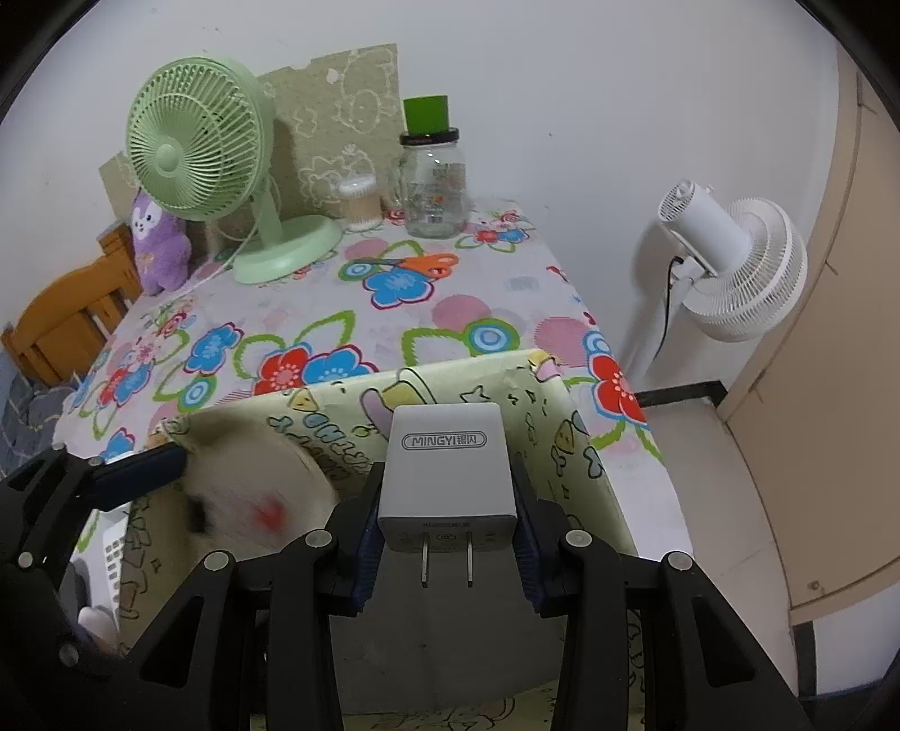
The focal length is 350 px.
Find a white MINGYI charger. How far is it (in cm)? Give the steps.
Location: (448, 467)
Edges: (379, 494), (514, 494)
Apparent size = 514 - 379 = 135 px
Actual size ≈ 3.9 cm
Depth = focal length × actual size / apparent size = 350 × 3.9 / 135 = 10.1 cm
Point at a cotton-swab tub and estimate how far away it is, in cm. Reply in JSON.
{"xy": [358, 203], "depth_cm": 42.8}
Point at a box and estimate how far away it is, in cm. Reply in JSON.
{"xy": [557, 450], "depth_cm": 12.6}
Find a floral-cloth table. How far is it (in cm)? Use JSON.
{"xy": [394, 304], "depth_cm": 32.9}
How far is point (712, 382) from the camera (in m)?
1.013
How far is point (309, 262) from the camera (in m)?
0.405
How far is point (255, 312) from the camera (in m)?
0.349
